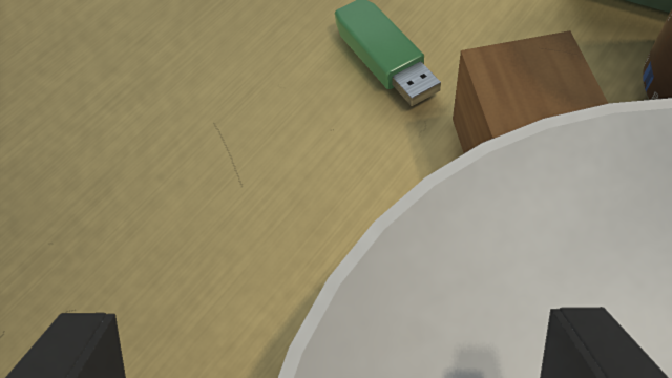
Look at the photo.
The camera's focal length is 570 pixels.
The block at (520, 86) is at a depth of 15.5cm.
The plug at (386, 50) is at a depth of 19.8cm.
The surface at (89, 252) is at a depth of 17.9cm.
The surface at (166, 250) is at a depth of 17.6cm.
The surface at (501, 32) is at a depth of 21.0cm.
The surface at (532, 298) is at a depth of 14.6cm.
